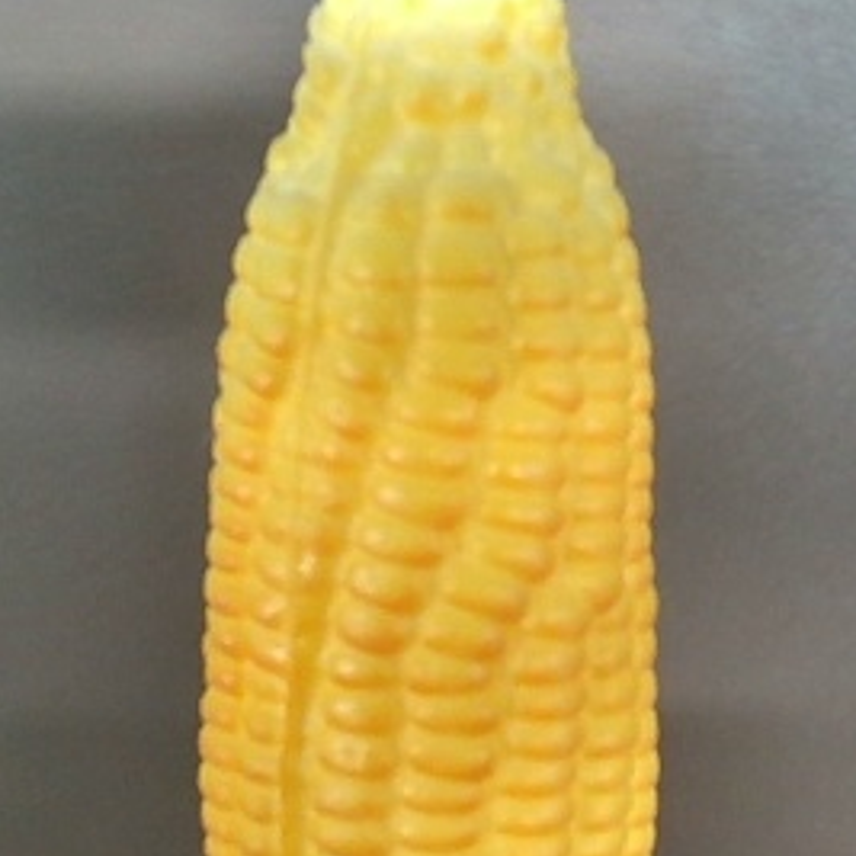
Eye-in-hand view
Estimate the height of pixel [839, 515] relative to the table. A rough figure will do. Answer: 0 centimeters
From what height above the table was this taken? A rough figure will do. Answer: 17 centimeters
